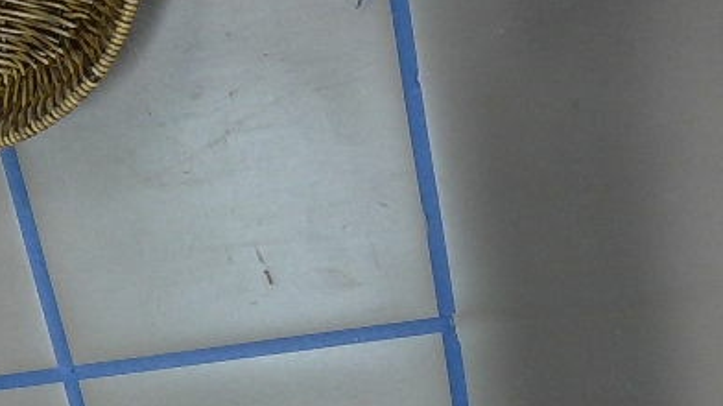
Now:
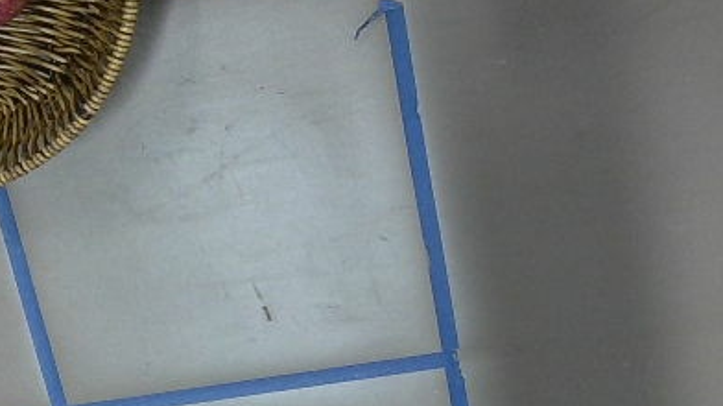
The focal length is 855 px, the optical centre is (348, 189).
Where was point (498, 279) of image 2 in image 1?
[495, 246]
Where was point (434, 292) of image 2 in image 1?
[432, 258]
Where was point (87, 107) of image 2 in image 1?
[95, 70]
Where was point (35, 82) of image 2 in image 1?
[45, 46]
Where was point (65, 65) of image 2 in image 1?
[74, 30]
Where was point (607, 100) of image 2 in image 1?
[604, 70]
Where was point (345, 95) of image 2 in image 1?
[347, 62]
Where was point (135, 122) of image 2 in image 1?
[142, 87]
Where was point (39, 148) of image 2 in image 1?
[48, 110]
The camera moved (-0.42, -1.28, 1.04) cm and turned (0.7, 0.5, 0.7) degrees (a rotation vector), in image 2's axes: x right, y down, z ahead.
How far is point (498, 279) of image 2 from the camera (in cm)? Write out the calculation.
In image 1: (495, 246)
Lens distortion: small
Corrected for the turn = (495, 246) rotated by (-0.7, -0.5, -0.7) degrees = (488, 255)
Disparity in y = 255 - 279 = -24 px
Pixels from centre = 255 - 189 = 66 px
Depth = (focal length * move down - pixels from centre * move ahead) / disparity = (855 * (-1.28) - 66 * 1.04) / (-24) = (-1094.4 - 68.64) / (-24) = -1163.04 / (-24) = 48.5 cm
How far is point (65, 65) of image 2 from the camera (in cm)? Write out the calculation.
In image 1: (74, 30)
Lens distortion: small
Corrected for the turn = (74, 30) rotated by (-0.7, -0.5, -0.7) degrees = (64, 44)
Disparity in y = 44 - 65 = -21 px
Pixels from centre = 44 - 189 = -145 px
Depth = (focal length * move down - pixels from centre * move ahead) / disparity = (855 * (-1.28) - (-145) * 1.04) / (-21) = (-1094.4 - (-150.8)) / (-21) = -943.6 / (-21) = 44.9 cm
